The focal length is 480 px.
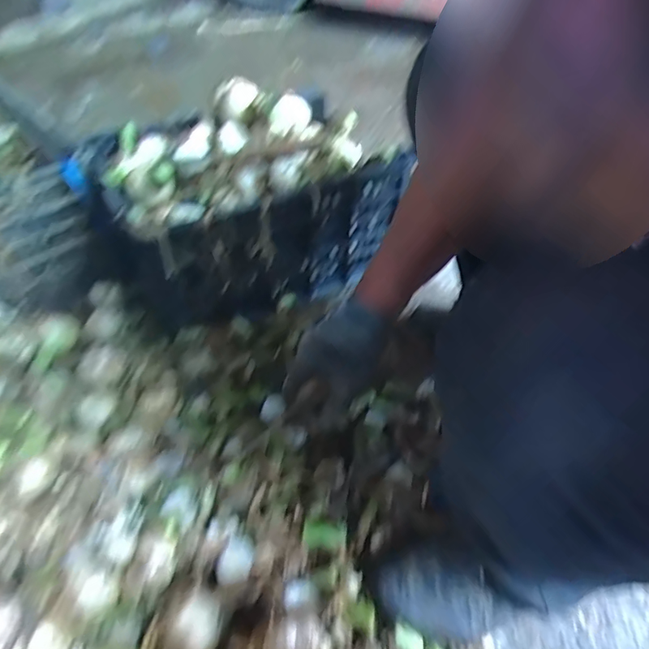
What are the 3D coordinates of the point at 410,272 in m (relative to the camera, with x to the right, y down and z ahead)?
(0.083, -0.050, 0.466)

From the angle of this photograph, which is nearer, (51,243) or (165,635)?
(165,635)

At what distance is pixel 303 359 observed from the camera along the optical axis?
47.2 cm

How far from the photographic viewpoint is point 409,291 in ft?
1.549

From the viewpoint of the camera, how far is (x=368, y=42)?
1.764m

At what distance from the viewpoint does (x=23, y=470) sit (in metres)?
0.460

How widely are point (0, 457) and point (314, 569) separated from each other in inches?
12.93

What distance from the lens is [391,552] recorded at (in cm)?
53.2

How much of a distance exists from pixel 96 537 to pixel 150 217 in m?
0.421

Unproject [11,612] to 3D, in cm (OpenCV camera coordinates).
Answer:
(-25.3, 23.3, 38.7)

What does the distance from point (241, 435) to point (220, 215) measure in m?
0.290

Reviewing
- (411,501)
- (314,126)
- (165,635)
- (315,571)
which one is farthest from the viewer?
(314,126)

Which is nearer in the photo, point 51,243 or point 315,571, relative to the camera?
point 315,571

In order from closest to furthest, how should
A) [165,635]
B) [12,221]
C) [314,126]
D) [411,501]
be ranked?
[165,635], [411,501], [12,221], [314,126]

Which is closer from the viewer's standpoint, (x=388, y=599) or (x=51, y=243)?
(x=388, y=599)

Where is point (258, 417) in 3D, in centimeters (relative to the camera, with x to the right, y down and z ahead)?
(-9.0, 12.7, 65.4)

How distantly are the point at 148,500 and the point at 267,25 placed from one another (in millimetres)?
2240

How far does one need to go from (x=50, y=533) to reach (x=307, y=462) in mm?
288

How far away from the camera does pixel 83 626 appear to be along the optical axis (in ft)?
1.530

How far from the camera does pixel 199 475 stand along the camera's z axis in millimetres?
562

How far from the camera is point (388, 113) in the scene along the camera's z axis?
144.3 centimetres

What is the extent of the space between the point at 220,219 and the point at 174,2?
2.130m

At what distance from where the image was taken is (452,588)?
18.88 inches
